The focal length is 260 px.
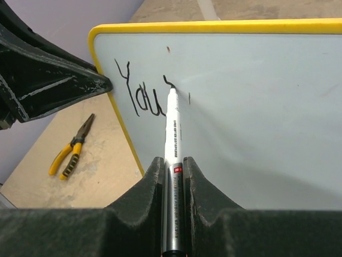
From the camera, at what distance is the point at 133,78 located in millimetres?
226

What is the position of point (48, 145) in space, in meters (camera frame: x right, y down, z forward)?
(-0.292, 0.041, 0.623)

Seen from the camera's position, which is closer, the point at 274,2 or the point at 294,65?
the point at 294,65

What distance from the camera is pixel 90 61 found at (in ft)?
2.459

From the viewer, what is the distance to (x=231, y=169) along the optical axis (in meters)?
0.222

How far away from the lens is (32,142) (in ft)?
2.229

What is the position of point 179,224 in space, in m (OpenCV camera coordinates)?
(0.004, 0.038, 0.103)

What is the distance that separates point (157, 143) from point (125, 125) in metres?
0.044

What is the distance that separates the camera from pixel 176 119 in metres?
0.167

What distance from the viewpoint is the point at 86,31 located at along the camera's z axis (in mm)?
723

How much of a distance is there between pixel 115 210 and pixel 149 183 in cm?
2.8

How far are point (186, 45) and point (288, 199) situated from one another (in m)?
0.142

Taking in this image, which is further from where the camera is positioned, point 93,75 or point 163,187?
point 93,75

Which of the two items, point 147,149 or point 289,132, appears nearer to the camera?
point 289,132

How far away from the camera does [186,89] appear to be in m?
0.196

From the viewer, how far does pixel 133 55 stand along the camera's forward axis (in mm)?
208

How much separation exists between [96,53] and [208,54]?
4.53 inches
